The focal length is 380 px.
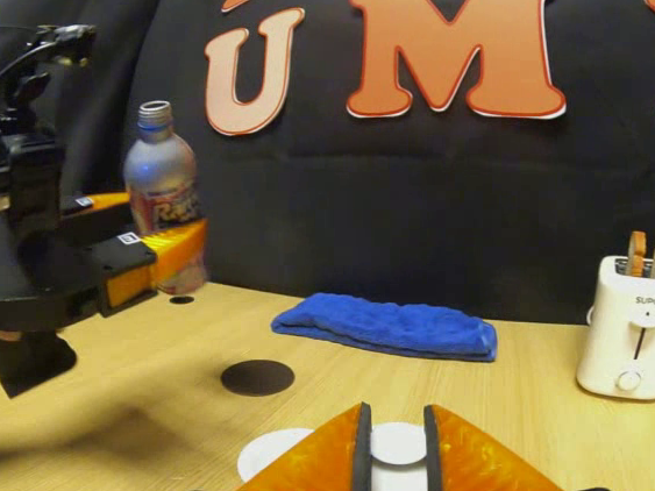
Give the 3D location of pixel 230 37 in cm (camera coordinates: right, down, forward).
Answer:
(-28.1, -61.1, 81.8)

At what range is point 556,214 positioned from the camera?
1.636 ft

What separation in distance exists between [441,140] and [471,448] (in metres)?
0.568

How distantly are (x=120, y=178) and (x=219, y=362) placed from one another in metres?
0.887

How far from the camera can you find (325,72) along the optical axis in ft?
2.217

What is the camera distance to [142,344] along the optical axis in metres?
0.550

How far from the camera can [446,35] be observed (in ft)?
1.717

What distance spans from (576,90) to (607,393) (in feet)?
1.600

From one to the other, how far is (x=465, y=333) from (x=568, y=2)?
0.639 metres

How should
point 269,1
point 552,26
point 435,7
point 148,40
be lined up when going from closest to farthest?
point 552,26
point 435,7
point 269,1
point 148,40

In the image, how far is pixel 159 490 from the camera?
228mm

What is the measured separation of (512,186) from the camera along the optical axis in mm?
530

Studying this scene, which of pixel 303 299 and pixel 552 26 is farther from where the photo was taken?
pixel 303 299

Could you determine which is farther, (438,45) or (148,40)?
(148,40)

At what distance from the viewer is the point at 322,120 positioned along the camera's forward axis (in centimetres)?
69.6

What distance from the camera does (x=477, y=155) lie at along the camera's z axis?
21.61 inches

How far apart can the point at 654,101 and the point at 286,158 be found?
0.693 meters

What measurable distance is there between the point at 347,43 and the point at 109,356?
76.1cm

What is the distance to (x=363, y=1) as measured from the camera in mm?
602

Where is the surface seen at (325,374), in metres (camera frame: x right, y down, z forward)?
(-0.008, 0.192, 0.468)

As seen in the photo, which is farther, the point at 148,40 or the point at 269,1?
the point at 148,40

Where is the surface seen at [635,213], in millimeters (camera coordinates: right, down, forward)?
(460, -58, 419)

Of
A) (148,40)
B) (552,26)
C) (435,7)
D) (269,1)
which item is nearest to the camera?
(552,26)
